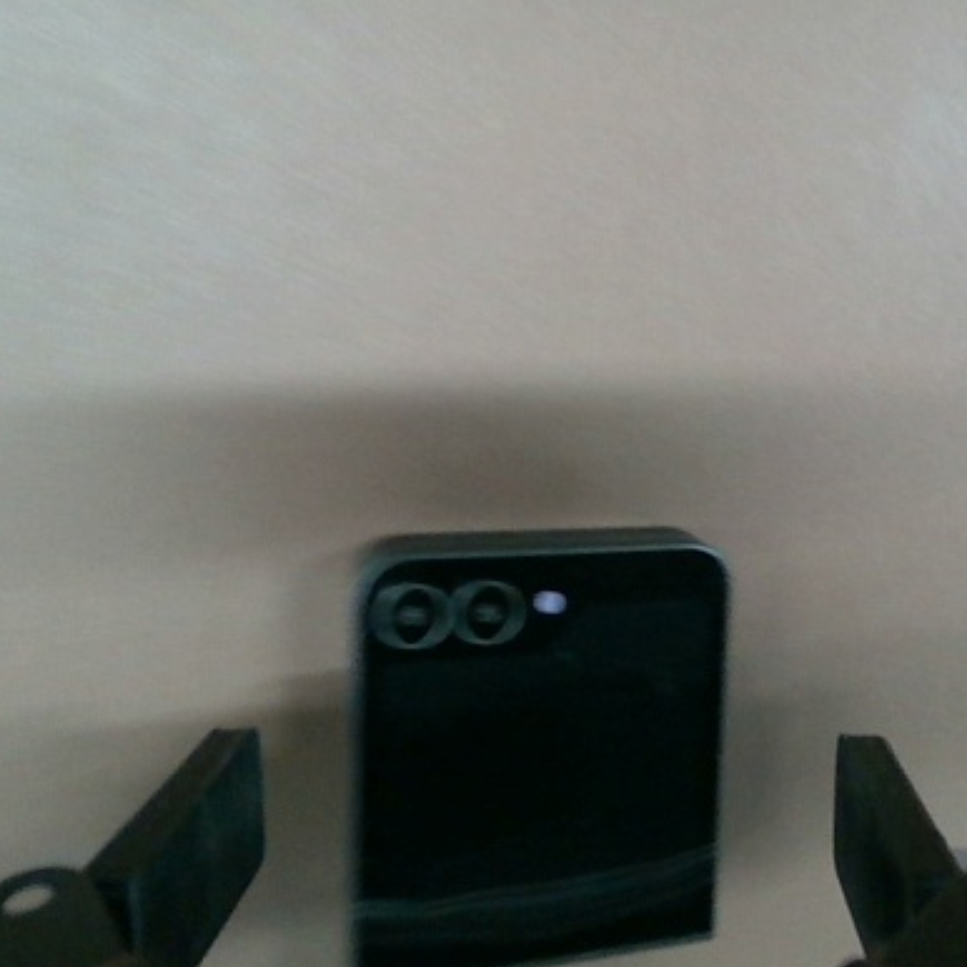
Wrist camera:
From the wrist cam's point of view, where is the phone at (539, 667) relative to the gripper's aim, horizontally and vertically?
0.1 cm to the left and 2.0 cm up in the gripper frame.
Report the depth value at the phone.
About 15.2 cm.
